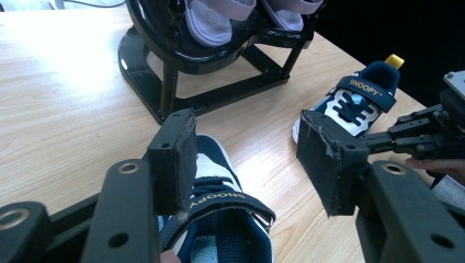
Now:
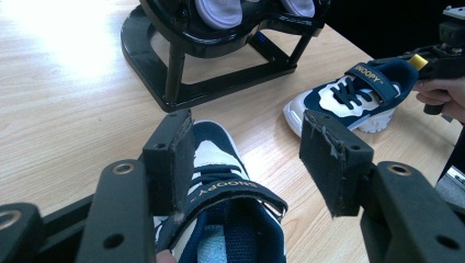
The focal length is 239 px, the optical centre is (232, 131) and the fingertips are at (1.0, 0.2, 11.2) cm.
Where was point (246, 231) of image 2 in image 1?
[237, 241]
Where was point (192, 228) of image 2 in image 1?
[182, 239]
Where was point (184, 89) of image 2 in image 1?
[179, 103]
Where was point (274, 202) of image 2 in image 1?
[262, 212]
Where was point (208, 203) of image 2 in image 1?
[198, 215]
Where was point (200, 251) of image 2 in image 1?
[192, 262]
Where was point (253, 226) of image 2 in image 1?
[244, 236]
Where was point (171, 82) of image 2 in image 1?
[166, 98]
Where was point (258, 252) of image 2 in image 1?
[249, 261]
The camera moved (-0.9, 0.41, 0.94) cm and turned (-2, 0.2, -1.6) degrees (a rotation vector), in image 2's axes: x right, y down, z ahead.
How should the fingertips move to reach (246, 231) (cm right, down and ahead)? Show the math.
Match in image 1: (237, 241)
Lens distortion: small
With the camera's turn undone = (237, 241) rotated by (2, -0.2, 1.6) degrees = (233, 231)
Disparity in x = 233 − 246 = -13 px
Pixels from centre = 233 − 232 = 1 px
Depth = (focal length × move right − pixels from centre × move ahead) ÷ disparity = (239 × (-0.9) − 1 × 0.94) ÷ (-13) = (-215.1 − 0.94) ÷ (-13) = -216.04 ÷ (-13) = 16.6 cm
Right of the camera = (x − centre x) × depth ÷ focal length = (246 − 232) × 16.6 ÷ 239 = 1.0 cm
Down from the camera = (y − centre y) × depth ÷ focal length = (231 − 131) × 16.6 ÷ 239 = 6.9 cm
Offset = (right, down, depth) − fingertips = (1.0, 6.9, 16.6) − (1.0, 0.2, 11.2) = (0.0, 6.7, 5.4) cm
Between the fingers? no
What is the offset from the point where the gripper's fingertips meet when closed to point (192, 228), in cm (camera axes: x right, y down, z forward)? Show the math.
Match in image 1: (182, 239)
Lens distortion: small
With the camera's turn undone = (182, 239) rotated by (2, -0.2, 1.6) degrees = (179, 228)
Disparity in x = 179 − 192 = -13 px
Pixels from centre = 179 − 232 = -53 px
Depth = (focal length × move right − pixels from centre × move ahead) ÷ disparity = (239 × (-0.9) − (-53) × 0.94) ÷ (-13) = (-215.1 − (-49.82)) ÷ (-13) = -165.28 ÷ (-13) = 12.7 cm
Right of the camera = (x − centre x) × depth ÷ focal length = (192 − 232) × 12.7 ÷ 239 = -2.1 cm
Down from the camera = (y − centre y) × depth ÷ focal length = (228 − 131) × 12.7 ÷ 239 = 5.2 cm
Offset = (right, down, depth) − fingertips = (-2.1, 5.2, 12.7) − (1.0, 0.2, 11.2) = (-3.1, 5.0, 1.5) cm
Between the fingers? no
